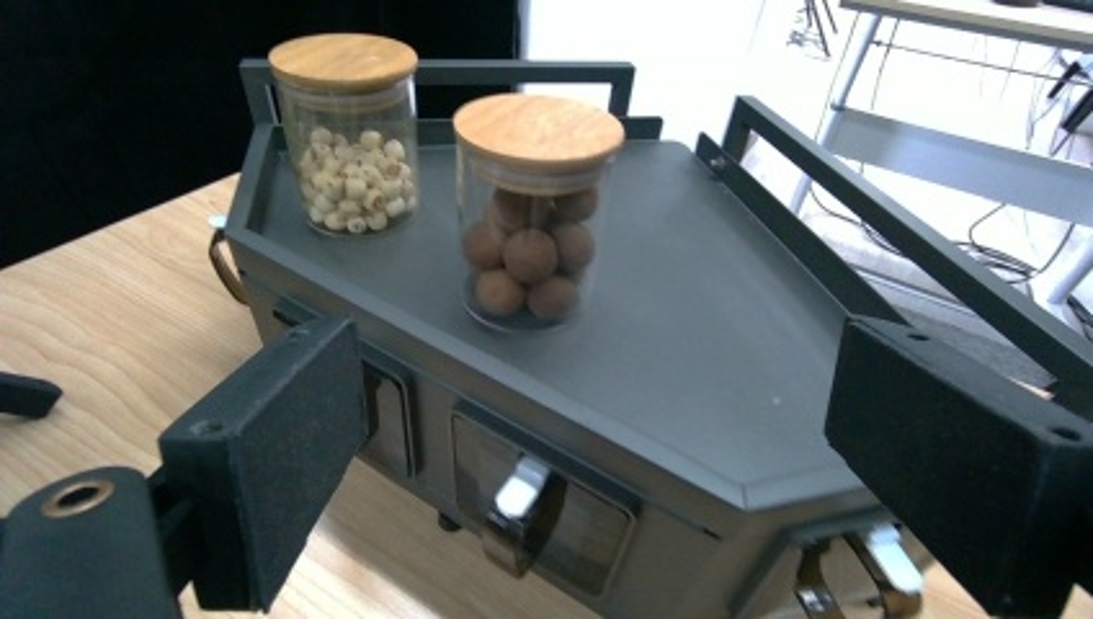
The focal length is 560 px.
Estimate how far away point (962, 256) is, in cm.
21.9
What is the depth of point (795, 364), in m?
0.241
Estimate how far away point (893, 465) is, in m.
0.083
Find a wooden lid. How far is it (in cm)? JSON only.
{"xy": [346, 63], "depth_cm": 24.3}
